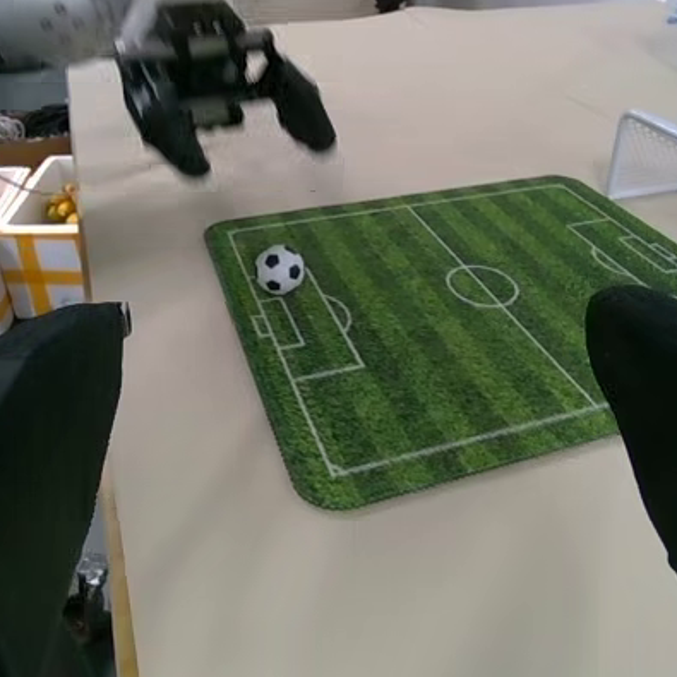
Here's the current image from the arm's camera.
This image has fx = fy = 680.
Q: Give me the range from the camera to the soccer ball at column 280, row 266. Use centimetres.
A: 31.1 centimetres.
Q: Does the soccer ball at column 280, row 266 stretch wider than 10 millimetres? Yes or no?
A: Yes.
